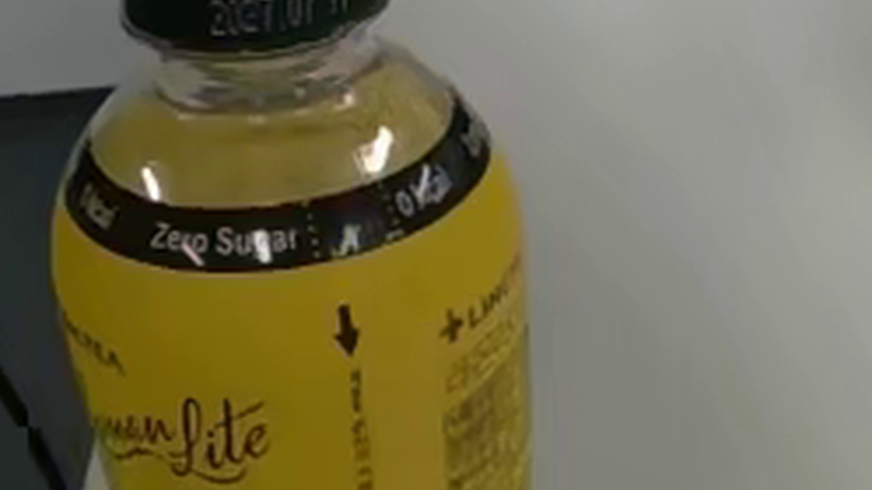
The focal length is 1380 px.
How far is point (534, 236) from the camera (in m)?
0.44
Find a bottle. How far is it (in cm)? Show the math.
Location: (299, 467)
Endpoints: (90, 414), (527, 387)
Apparent size = sqrt((527 - 90)**2 + (414 - 387)**2) = 438 px
Real size ~ 5.7 cm
Depth = focal length * real size / apparent size = 1380 * 5.7 / 438 = 18.0 cm
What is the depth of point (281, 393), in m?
0.16
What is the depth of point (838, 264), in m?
0.42
